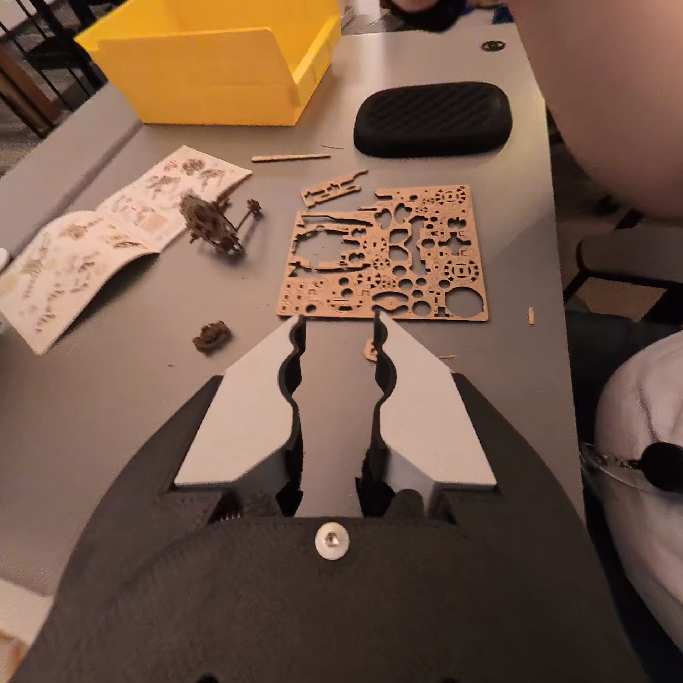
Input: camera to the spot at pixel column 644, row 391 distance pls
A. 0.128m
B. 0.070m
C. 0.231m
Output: C
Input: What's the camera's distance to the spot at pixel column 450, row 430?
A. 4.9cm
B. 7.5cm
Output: B
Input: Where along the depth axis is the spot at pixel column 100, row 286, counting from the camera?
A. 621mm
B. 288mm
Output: B
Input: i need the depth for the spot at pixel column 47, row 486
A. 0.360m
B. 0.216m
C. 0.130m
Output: B
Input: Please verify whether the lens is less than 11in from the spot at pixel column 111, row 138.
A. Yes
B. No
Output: B
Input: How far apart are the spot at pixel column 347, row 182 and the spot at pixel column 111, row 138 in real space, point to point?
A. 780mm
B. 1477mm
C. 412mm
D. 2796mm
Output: C
